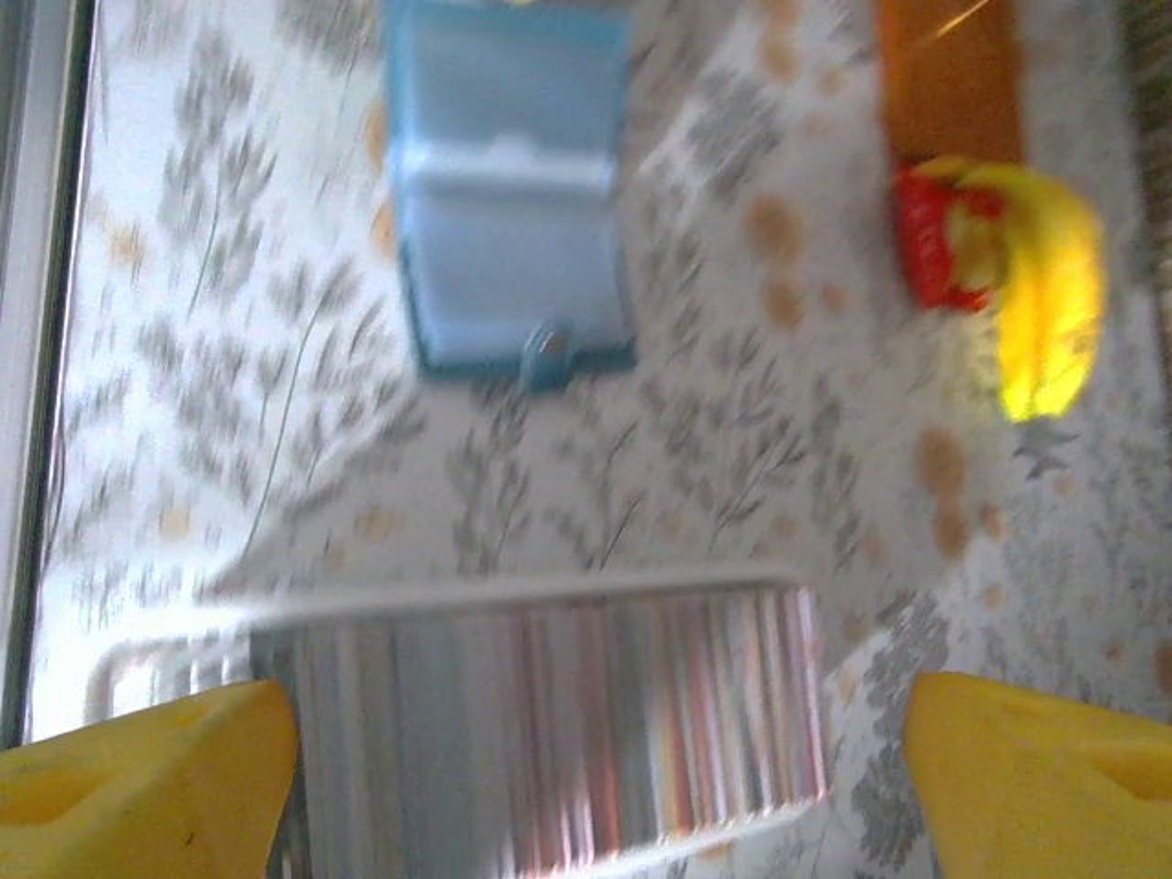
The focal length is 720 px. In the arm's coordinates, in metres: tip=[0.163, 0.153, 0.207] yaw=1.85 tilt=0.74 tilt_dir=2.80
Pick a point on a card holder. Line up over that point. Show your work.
Card holder: pixel (504, 220)
Spot straight below the gripper: (376, 616)
Offset right in the image ≈ 0.058 m
Offset up in the image ≈ 0.160 m
Image right, in the arm's axes = (cos(yaw), sin(yaw)) = (cos(1.85), sin(1.85)) = (-0.276, 0.961)
Image up, in the arm's axes = (-sin(yaw), cos(yaw)) = (-0.961, -0.276)
Move = offset right × image right + offset up × image up = 0.058 × (-0.276, 0.961) + 0.160 × (-0.961, -0.276) = (-0.170, 0.012) m
Goal = tip + move = (0.163, 0.153) + (-0.170, 0.012) = (-0.007, 0.165) m
Distance to move = √((-0.170)² + 0.012²) = 0.170 m
Already lined up (within 0.02 m)? 0.170 ≥ 0.02, so no
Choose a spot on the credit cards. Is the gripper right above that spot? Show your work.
Credit cards: pixel (552, 735)
Spot straight below the gripper: (376, 616)
Offset right in the image ≈ 0.058 m
Offset up in the image ≈ -0.042 m
Image right, in the arm's axes = (cos(yaw), sin(yaw)) = (cos(1.85), sin(1.85)) = (-0.276, 0.961)
Image up, in the arm's axes = (-sin(yaw), cos(yaw)) = (-0.961, -0.276)
Move = offset right × image right + offset up × image up = 0.058 × (-0.276, 0.961) + (-0.042) × (-0.961, -0.276) = (0.024, 0.067) m
Goal = tip + move = (0.163, 0.153) + (0.024, 0.067) = (0.187, 0.220) m
Distance to move = √(0.024² + 0.067²) = 0.071 m
Lined up (within 0.02 m)? 0.071 ≥ 0.02, so no
